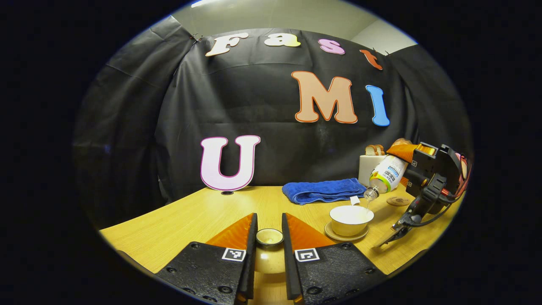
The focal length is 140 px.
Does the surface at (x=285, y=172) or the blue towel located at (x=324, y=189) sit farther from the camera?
the surface at (x=285, y=172)
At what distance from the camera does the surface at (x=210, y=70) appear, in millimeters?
585 mm
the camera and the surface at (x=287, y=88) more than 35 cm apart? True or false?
true
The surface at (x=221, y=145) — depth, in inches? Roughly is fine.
23 in
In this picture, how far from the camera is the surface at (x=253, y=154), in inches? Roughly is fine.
24 in
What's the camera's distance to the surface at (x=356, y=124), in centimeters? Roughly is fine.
59 cm
